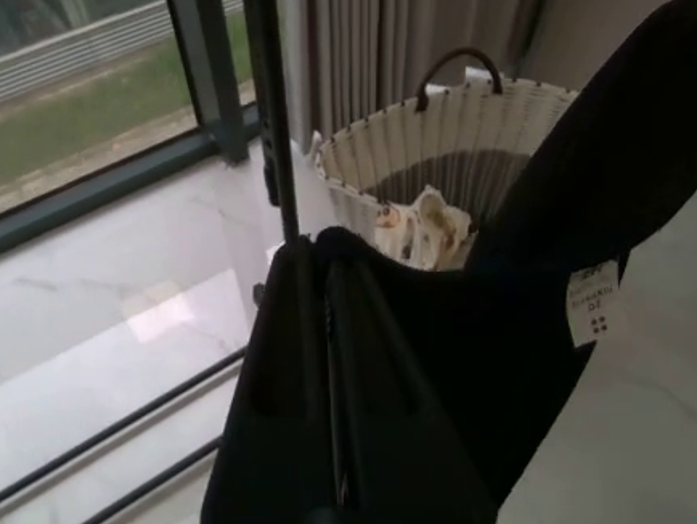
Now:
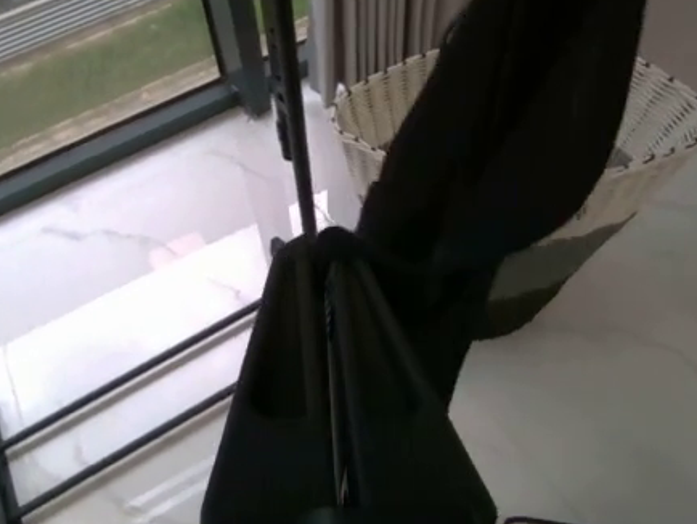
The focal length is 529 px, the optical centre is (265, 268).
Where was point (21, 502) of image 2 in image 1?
out of view
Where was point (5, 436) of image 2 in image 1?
out of view
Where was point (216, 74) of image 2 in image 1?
[192, 124]
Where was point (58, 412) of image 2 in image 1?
[32, 474]
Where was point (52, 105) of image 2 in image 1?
[25, 154]
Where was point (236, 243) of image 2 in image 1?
[215, 289]
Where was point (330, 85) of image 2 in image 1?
[306, 136]
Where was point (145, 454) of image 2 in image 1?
[127, 515]
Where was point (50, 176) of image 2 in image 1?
[23, 225]
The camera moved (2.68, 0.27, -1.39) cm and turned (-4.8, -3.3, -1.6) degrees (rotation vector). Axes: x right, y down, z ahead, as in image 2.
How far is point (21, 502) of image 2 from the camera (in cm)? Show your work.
Same point in image 1: out of view, so can't triangulate
Depth: about 101.2 cm
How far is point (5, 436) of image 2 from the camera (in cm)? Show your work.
Same point in image 1: out of view, so can't triangulate
Depth: about 110.0 cm
